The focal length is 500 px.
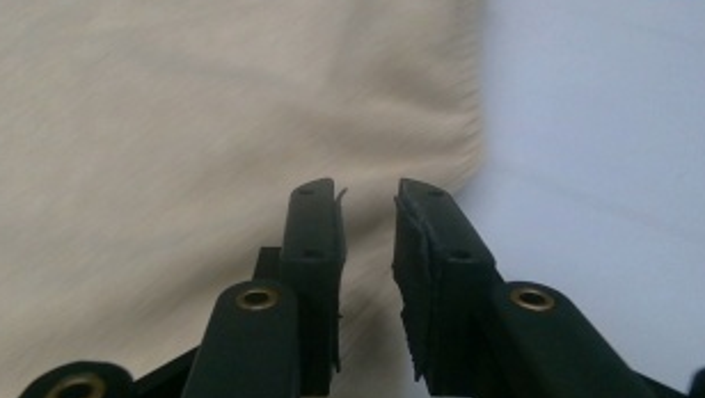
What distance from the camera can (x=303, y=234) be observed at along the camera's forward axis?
85 millimetres

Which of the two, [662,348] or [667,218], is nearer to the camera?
[662,348]

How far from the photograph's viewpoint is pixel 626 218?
16.2 cm

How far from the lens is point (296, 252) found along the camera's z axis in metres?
0.080

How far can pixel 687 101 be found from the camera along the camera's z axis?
0.642ft

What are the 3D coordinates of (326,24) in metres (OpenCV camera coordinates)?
(-0.011, -0.070, 0.199)

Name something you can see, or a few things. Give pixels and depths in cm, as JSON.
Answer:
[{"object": "white sheet", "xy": [646, 140], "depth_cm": 18.3}]

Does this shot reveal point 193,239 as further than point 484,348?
Yes

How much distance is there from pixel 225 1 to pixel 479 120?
11.9cm

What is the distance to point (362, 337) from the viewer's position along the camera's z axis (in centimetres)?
11.7

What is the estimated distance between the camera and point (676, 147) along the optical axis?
0.595 feet

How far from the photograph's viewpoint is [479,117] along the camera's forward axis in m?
0.181

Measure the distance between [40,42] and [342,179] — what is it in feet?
0.457

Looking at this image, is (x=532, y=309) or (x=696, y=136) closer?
(x=532, y=309)

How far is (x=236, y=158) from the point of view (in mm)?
162

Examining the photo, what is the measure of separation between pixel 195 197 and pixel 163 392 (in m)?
0.095

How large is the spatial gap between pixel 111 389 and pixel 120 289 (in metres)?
0.083

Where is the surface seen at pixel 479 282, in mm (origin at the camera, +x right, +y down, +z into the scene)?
(19, 13, 78)
